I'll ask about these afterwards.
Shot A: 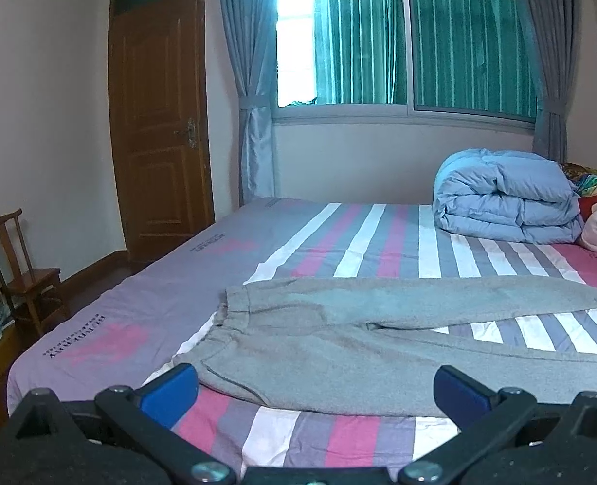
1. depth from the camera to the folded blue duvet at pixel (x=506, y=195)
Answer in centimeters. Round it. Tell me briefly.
I'd estimate 109 centimeters.
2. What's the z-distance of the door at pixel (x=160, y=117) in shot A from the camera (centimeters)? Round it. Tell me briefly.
It's about 219 centimeters away.
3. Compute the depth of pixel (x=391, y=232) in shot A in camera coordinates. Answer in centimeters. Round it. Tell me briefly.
I'd say 119 centimeters.
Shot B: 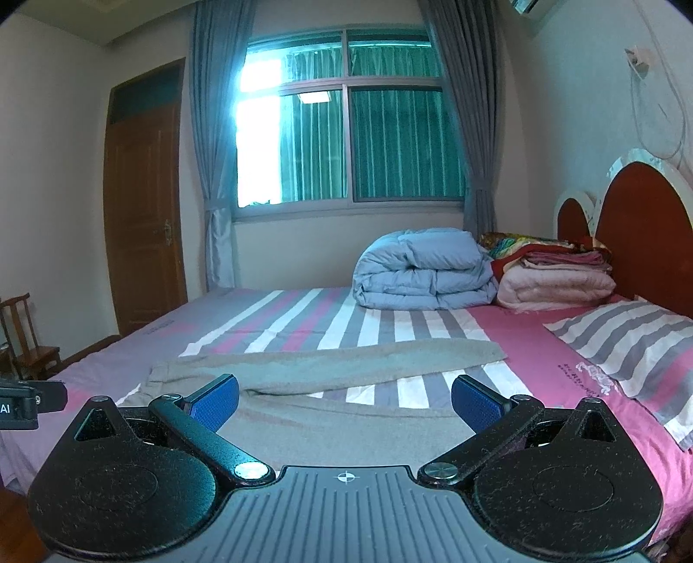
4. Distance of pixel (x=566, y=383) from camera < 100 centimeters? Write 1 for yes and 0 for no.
1
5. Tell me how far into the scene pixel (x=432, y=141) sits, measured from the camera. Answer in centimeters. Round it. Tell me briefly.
It's roughly 197 centimeters from the lens.
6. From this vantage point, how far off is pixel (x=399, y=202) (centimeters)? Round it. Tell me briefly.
199 centimeters.
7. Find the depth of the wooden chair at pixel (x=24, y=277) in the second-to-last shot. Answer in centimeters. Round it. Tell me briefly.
About 157 centimeters.
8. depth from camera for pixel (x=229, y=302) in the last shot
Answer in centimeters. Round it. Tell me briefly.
About 147 centimeters from the camera.
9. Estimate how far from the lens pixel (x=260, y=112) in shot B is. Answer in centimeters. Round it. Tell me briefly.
Depth: 199 centimeters.
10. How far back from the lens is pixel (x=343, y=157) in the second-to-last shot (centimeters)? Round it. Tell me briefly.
Roughly 199 centimeters.
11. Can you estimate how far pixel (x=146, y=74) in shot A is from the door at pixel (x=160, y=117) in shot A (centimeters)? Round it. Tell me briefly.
That's roughly 35 centimeters.
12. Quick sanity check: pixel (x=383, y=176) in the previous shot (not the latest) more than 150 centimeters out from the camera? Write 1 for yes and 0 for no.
1
